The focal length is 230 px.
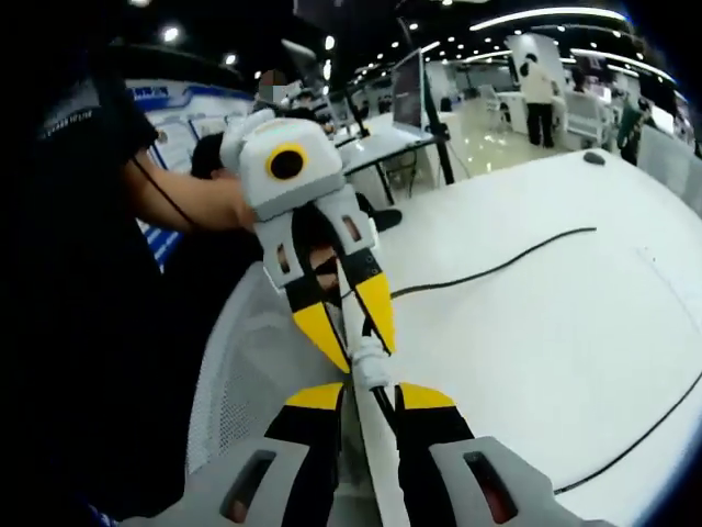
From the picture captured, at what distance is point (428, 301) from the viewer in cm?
34.1

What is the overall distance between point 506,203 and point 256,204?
51.0 centimetres

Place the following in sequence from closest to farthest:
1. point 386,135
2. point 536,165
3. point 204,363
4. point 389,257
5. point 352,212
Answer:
point 352,212
point 204,363
point 389,257
point 536,165
point 386,135

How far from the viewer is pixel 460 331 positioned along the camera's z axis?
0.28m

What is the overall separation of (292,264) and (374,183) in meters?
1.66

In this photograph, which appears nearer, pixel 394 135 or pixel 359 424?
pixel 359 424

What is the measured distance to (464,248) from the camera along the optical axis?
391 millimetres

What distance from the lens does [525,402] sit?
0.18 metres

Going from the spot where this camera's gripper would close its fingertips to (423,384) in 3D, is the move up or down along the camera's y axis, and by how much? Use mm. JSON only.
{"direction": "down", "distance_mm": 74}

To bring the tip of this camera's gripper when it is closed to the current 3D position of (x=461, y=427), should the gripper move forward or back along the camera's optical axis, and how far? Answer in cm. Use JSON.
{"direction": "back", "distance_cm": 6.3}

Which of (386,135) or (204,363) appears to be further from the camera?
(386,135)

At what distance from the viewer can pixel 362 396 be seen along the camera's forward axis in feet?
0.88

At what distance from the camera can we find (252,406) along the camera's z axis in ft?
0.71

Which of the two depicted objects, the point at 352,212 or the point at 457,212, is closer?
the point at 352,212

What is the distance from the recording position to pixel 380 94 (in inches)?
150.55

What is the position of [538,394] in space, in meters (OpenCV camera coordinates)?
(0.198, 0.137, 0.177)

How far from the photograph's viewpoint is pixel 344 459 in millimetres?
212

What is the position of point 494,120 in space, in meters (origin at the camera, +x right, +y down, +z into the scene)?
(2.364, -2.712, 2.968)

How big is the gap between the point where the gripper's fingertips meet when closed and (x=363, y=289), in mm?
55

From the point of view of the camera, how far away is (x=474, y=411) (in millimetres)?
201

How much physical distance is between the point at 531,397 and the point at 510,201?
429 millimetres

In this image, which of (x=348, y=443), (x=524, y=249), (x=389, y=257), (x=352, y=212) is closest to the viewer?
(x=352, y=212)

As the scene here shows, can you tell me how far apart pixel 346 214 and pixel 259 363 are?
217mm

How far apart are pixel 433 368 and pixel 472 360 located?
0.161 feet

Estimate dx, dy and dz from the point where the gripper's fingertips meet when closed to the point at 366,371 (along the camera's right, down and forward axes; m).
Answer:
(-0.001, -0.009, -0.009)

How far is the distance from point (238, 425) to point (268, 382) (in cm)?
7.3

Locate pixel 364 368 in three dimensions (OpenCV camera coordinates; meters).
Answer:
(0.002, 0.052, 0.119)
